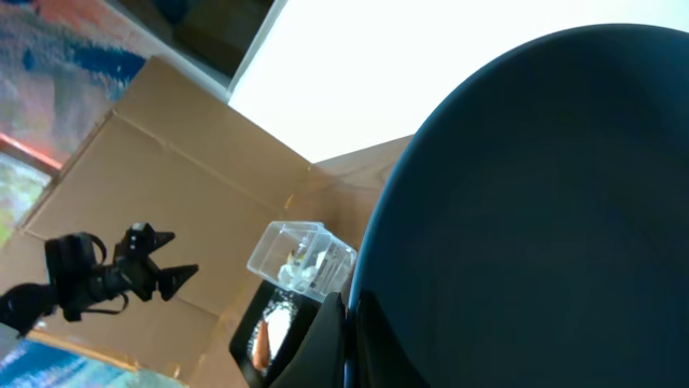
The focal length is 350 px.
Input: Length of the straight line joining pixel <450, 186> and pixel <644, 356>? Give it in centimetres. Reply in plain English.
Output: The real-world distance between pixel <450, 186> and pixel <644, 356> is approximately 10.9 centimetres.
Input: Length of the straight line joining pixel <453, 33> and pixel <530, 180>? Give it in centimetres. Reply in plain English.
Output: The real-world distance between pixel <453, 33> and pixel <530, 180> is approximately 40.1 centimetres.
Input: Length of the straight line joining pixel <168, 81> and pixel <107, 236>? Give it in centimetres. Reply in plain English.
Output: The real-world distance between pixel <168, 81> and pixel <107, 236> is approximately 49.7 centimetres.
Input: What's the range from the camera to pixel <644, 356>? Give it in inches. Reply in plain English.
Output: The depth of pixel <644, 356> is 5.6 inches.
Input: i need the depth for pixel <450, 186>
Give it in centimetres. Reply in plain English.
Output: Pixel <450, 186> sits 12.9 centimetres from the camera.
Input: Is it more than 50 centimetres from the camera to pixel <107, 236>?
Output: yes
